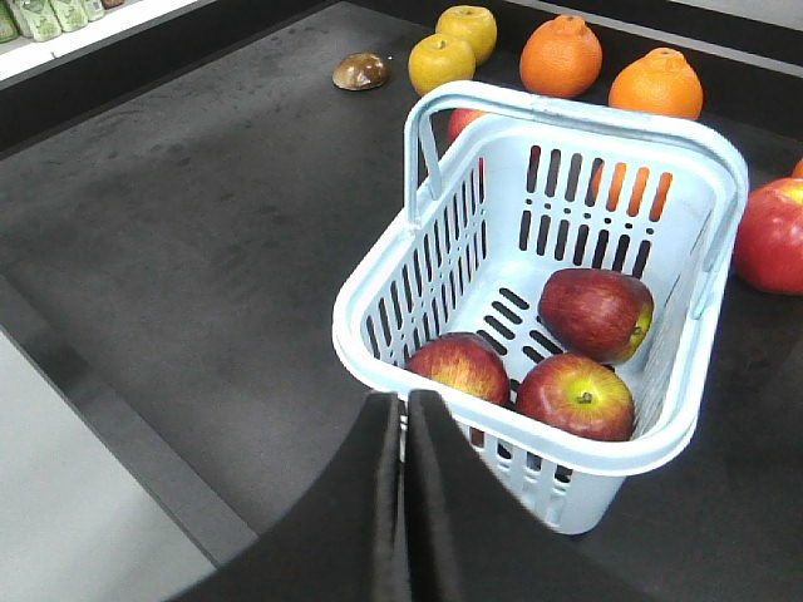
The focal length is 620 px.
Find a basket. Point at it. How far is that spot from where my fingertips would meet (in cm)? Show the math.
Where the fingertips would meet: at (401, 440), depth: about 12.0 cm
Basket: at (377, 270), depth: about 38.5 cm
Ahead = object depth - fingertip depth = 38.5 - 12.0 = 26.5 cm
Right of the fingertips: about -1.5 cm
Down from the fingertips: about -3.9 cm
Distance = sqrt(ahead^2 + right^2 + down^2) = sqrt(26.5^2 + (-1.5)^2 + (-3.9)^2) = 26.8 cm
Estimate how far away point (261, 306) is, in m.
0.56
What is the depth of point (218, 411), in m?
0.48
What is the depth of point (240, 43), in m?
0.94
